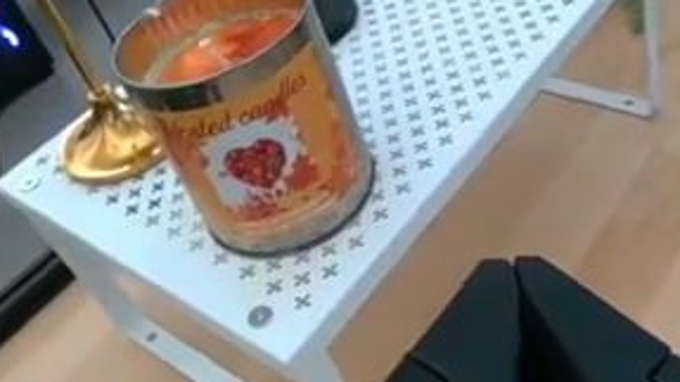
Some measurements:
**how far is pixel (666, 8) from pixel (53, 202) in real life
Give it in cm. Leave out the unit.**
46.8

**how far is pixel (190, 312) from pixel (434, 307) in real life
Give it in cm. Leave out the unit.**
17.7

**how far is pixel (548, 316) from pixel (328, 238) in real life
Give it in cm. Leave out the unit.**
23.1

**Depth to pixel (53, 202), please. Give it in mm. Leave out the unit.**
381

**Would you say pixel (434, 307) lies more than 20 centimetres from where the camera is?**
Yes

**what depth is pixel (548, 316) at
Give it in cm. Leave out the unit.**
8.3

